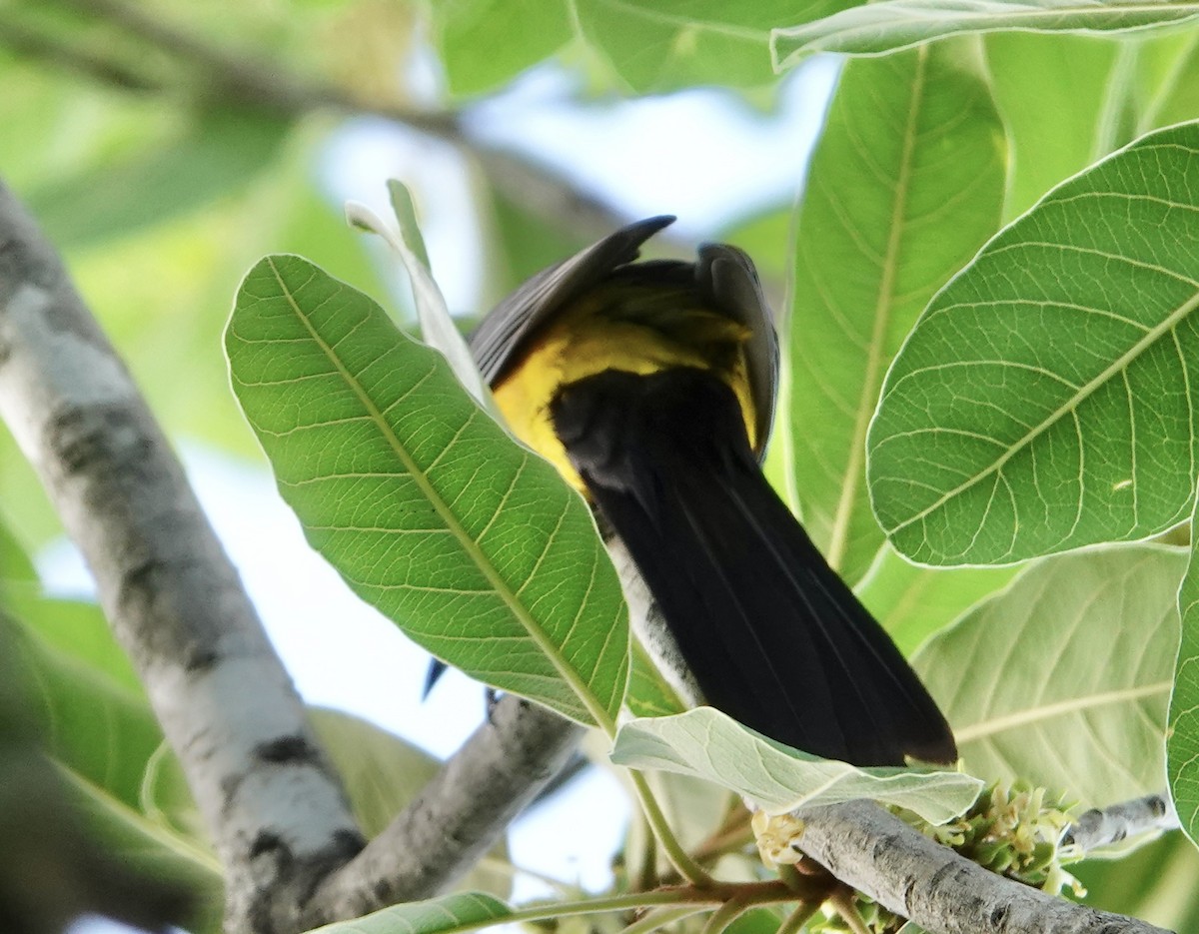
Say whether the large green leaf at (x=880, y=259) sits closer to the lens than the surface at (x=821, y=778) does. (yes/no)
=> no
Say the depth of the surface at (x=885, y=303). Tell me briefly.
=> Depth: 440 millimetres.
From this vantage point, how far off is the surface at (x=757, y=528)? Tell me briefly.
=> 443 millimetres from the camera.
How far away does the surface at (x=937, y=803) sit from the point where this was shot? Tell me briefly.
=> The camera is 330 millimetres from the surface at (x=937, y=803).
